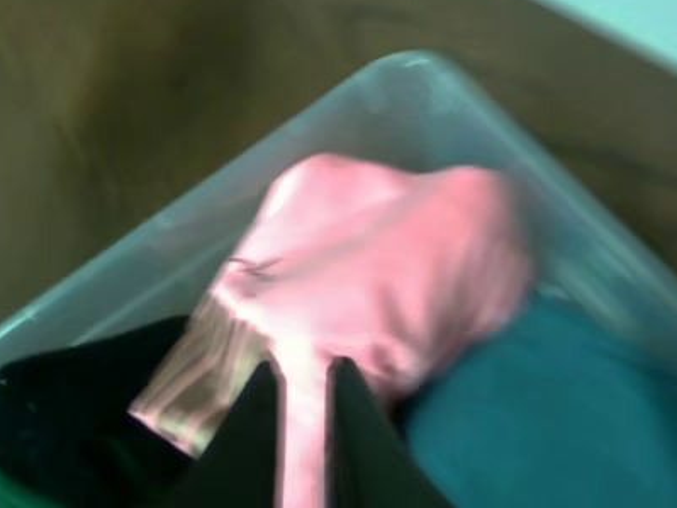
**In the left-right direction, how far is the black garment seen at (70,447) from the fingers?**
10.5 cm to the left.

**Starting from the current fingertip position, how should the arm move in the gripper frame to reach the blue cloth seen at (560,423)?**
9.6 cm to the right / 9.2 cm down / 8.2 cm forward.

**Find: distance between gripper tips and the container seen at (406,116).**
21.2 cm.

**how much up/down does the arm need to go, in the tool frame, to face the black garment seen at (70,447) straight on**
13.0 cm down.

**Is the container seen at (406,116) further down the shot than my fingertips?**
No.

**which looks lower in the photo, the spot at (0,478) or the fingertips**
The spot at (0,478).

